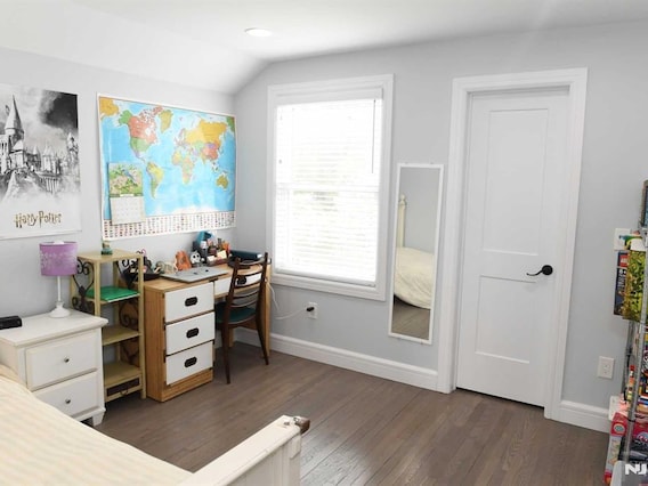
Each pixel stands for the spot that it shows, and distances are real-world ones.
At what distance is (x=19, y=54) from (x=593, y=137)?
3308mm

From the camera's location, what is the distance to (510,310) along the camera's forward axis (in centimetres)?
332

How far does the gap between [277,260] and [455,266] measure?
154 centimetres

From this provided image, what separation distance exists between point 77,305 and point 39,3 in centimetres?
173

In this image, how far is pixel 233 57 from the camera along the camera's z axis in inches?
149

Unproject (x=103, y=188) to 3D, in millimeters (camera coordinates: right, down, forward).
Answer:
(-1468, -360, 3332)

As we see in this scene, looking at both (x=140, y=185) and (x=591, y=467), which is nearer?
(x=591, y=467)

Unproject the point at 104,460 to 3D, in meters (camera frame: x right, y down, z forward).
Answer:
(-0.73, 0.72, 1.67)

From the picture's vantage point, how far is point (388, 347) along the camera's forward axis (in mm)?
3750

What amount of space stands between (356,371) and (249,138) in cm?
212

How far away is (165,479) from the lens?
61.3 inches

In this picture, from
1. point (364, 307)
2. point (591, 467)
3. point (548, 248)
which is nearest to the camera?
point (591, 467)

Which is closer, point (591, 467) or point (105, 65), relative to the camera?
point (591, 467)

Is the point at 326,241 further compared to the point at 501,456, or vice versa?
the point at 326,241

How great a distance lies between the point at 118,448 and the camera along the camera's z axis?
5.75ft

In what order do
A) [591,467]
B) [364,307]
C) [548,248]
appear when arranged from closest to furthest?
[591,467] < [548,248] < [364,307]

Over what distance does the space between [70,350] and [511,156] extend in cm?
289

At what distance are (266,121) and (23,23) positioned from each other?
6.07 feet

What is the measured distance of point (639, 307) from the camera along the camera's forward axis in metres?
2.37

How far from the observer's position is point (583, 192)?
2.94 meters

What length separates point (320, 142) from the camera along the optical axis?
12.8ft

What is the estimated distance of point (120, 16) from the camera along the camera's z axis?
293 centimetres

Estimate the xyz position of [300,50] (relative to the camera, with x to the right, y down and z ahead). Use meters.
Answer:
(-0.17, -1.40, 3.63)
